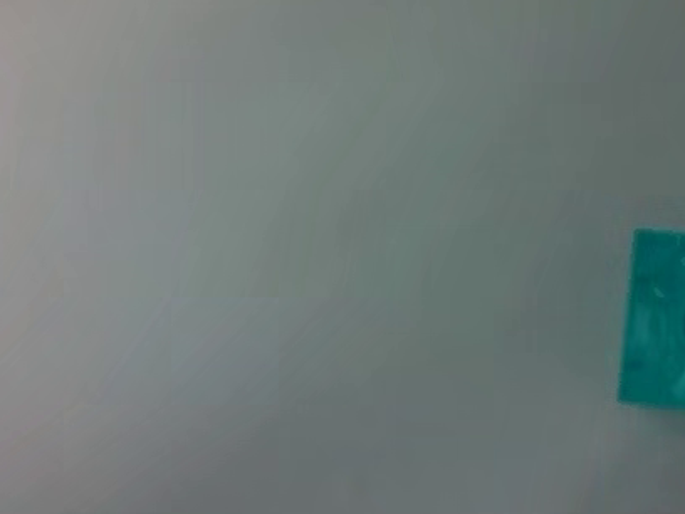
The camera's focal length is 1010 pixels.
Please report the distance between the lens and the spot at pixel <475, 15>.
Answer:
20.8cm
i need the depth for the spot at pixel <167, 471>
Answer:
20.9cm
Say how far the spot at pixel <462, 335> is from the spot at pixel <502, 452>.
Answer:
2.4cm
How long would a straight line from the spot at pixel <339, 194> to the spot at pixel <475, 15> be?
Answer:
4.6cm
